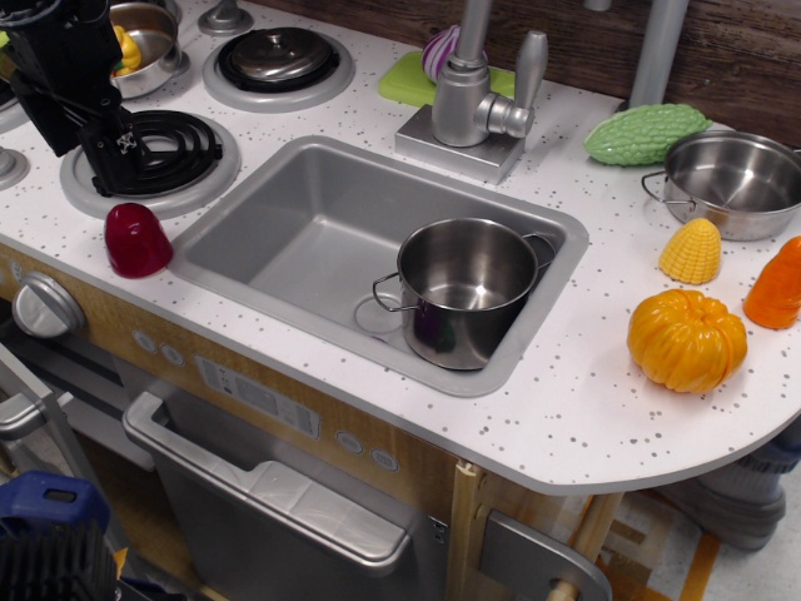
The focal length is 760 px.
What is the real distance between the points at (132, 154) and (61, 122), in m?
0.06
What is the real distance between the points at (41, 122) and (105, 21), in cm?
8.4
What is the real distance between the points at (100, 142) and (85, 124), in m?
0.02
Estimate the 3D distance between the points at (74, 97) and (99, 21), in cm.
4.2
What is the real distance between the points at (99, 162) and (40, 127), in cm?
6.5
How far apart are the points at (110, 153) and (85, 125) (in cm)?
1.9
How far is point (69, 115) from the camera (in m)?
0.43
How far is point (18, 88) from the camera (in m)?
0.44
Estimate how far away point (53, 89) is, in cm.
40.7
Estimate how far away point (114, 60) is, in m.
0.42
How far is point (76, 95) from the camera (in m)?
0.41
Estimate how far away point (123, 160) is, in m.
0.45
